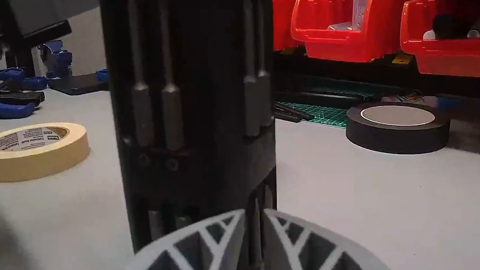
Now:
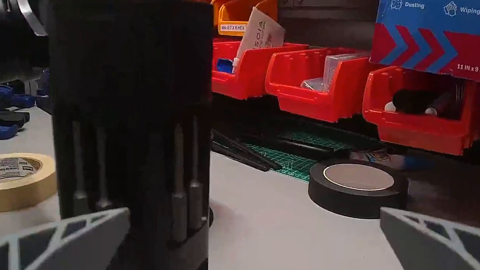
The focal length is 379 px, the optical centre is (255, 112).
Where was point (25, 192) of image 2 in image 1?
[57, 157]
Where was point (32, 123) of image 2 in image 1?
[48, 102]
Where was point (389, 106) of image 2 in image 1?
[428, 34]
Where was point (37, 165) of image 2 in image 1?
[63, 133]
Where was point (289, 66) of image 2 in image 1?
[314, 11]
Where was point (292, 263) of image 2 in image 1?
[348, 196]
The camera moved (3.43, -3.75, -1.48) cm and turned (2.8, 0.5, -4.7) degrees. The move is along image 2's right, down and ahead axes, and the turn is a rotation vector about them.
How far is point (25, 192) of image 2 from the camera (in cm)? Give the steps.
Same point in image 1: (57, 157)
Lens distortion: too large to triangulate
Depth by eye ≈ 37.0 cm
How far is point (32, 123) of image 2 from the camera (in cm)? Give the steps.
Same point in image 1: (48, 102)
Lens distortion: too large to triangulate
Depth by eye ≈ 67.5 cm
